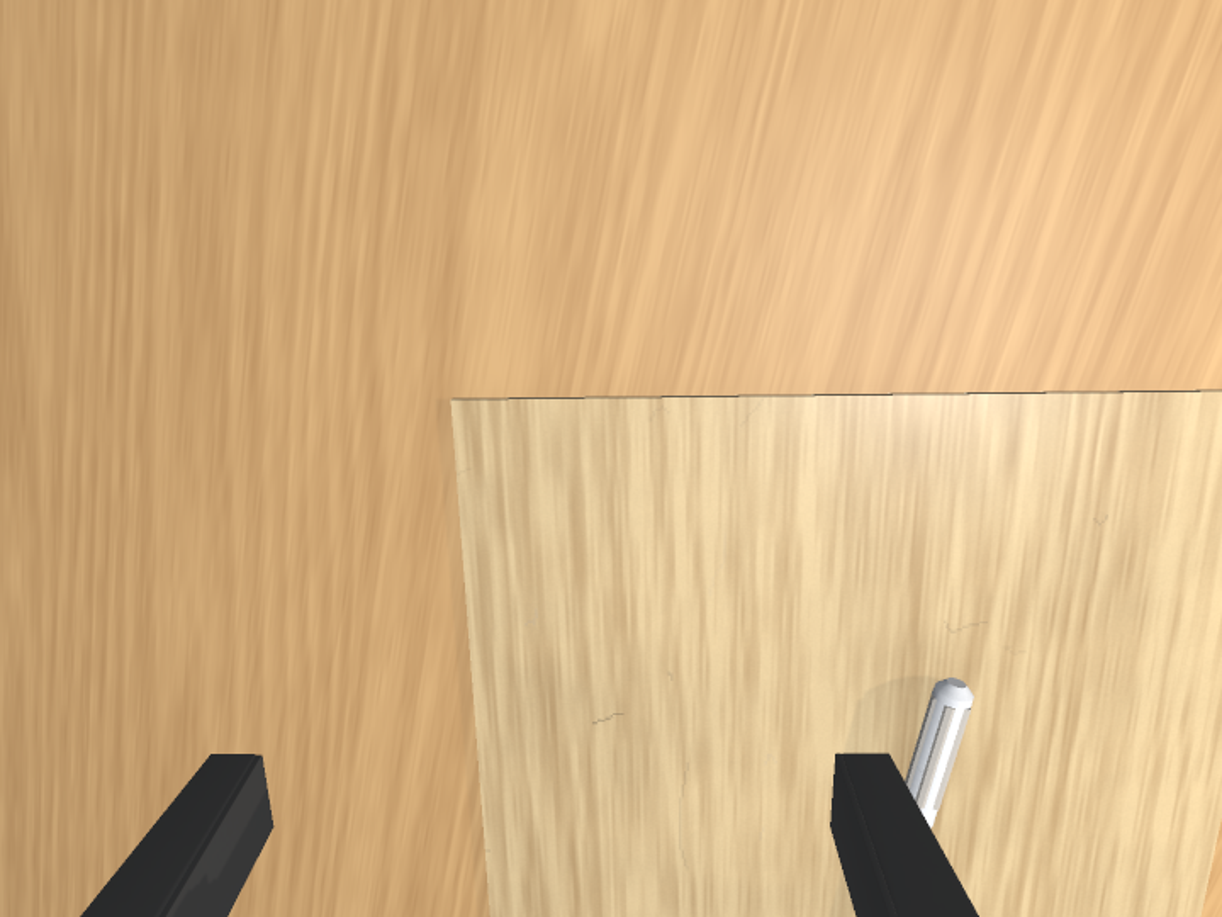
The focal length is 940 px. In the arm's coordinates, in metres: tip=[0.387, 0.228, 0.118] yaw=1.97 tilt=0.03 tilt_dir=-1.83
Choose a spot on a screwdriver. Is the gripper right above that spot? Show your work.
Screwdriver: at (939, 744)
Spot straight below the gripper: (607, 433)
Gap right in the image ~ 0.092 m
Gap up in the image ~ -0.086 m
Image right, in the arm's axes = (cos(yaw), sin(yaw)) = (cos(1.97), sin(1.97)) = (-0.389, 0.921)
Image up, in the arm's axes = (-sin(yaw), cos(yaw)) = (-0.921, -0.389)
Move = gap right * image right + gap up * image up = 0.092 * (-0.389, 0.921) + (-0.086) * (-0.921, -0.389) = (0.043, 0.118) m
Target = tip + move = (0.387, 0.228) + (0.043, 0.118) = (0.430, 0.346) m
Length of the move = sqrt(0.043**2 + 0.118**2) = 0.126 m
Lined up (within 0.02 m)? 0.126 >= 0.02, so no
